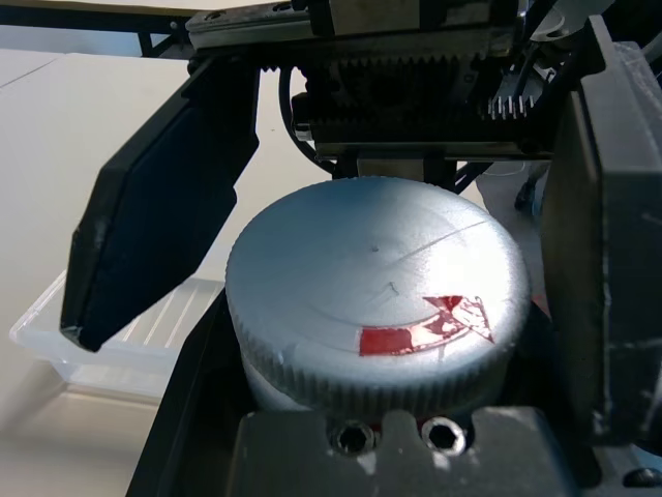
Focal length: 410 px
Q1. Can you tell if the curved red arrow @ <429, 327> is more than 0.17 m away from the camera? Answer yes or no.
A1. No

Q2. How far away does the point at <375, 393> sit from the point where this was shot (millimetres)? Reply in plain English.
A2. From where the picture was taken, the point at <375, 393> is about 65 mm away.

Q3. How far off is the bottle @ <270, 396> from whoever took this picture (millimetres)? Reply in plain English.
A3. The bottle @ <270, 396> lies at roughly 76 mm from the camera.

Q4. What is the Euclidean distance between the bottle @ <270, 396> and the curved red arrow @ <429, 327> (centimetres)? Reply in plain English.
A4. Measured in 3D, the distance from the bottle @ <270, 396> to the curved red arrow @ <429, 327> is 3.2 cm.

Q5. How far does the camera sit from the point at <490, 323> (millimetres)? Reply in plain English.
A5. From the lens, the point at <490, 323> is about 70 mm away.

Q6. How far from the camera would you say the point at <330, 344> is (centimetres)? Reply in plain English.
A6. The point at <330, 344> has a depth from the camera of 6.8 cm.

